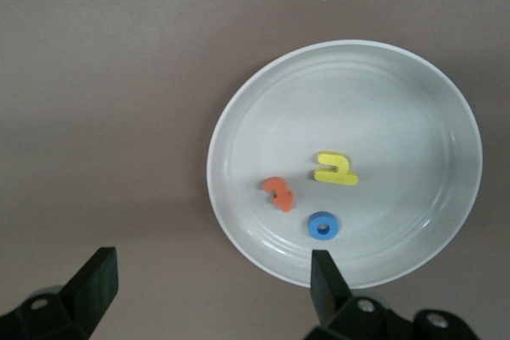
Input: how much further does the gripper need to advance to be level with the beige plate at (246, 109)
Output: 3.8in
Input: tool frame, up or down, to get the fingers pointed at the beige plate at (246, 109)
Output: up
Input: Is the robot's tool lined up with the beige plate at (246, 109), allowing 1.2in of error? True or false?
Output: false
